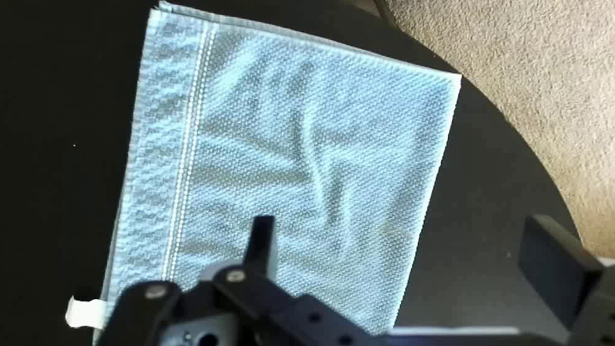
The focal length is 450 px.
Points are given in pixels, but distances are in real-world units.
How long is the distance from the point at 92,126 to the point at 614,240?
147.6 centimetres

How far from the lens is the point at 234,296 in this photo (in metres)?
0.11

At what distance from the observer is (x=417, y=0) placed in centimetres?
119.7

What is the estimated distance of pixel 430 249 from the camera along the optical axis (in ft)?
1.74

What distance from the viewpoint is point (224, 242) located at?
51.4 cm

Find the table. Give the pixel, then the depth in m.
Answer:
(12, 174), 0.488 m

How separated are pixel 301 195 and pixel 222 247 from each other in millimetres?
108

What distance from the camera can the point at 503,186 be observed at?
1.721 feet

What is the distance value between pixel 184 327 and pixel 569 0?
4.661 feet

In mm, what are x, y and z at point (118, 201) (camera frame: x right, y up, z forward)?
(-207, -31, 500)

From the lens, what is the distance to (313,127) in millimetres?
499

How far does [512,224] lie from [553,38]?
92.5cm

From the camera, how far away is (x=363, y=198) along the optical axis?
0.52 m

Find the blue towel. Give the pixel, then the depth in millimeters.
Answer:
[289,156], 503 millimeters

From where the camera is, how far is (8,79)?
47.3 cm

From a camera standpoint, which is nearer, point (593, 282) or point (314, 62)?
point (593, 282)

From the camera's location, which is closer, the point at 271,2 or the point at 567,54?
the point at 271,2

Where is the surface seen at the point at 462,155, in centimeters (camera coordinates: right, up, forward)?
(17.7, 2.0, 51.6)

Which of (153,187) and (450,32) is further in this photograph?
(450,32)
